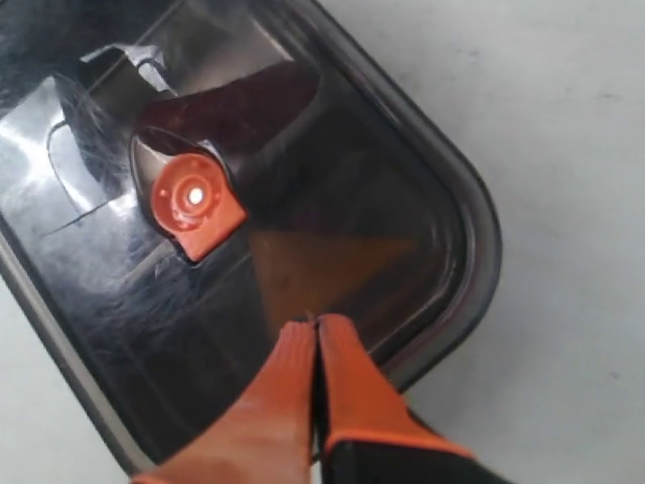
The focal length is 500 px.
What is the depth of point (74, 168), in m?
0.19
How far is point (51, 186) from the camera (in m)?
0.19
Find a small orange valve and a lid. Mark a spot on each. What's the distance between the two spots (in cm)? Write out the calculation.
Small orange valve: at (196, 206), depth ~ 17.7 cm
Lid: at (218, 176), depth ~ 17.8 cm
Gap in the image plane ~ 1.3 cm
Depth gap = 17.8 - 17.7 = 0.1 cm
Total distance = sqrt(gap in the image plane**2 + depth gap**2) = sqrt(1.3**2 + 0.1**2) = 1.3 cm
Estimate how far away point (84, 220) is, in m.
0.18
